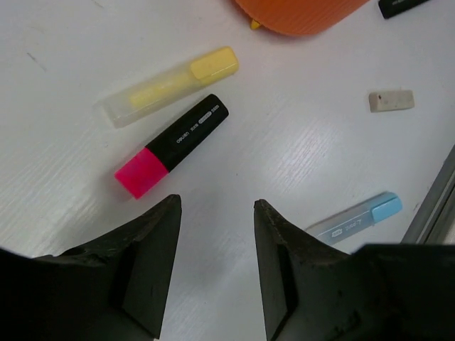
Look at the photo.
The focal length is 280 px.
[request] my fingertips and the pink-black marker at pixel (160, 156), less than 0.2m apart? Yes or no?
[reply] Yes.
[request] Does the yellow marker at pixel (146, 97) appear on the right-hand side relative to the gripper? Yes or no?
[reply] No.
[request] Tell me the sideways offset of the orange organizer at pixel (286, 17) relative to the end effector.
[reply] It's 0.052m right.
[request] For this image, determine the depth of the orange organizer.
[reply] 0.223m, roughly.
[request] What's the approach distance from the fingertips to the yellow marker at pixel (146, 97)?
[reply] Approximately 0.101m.
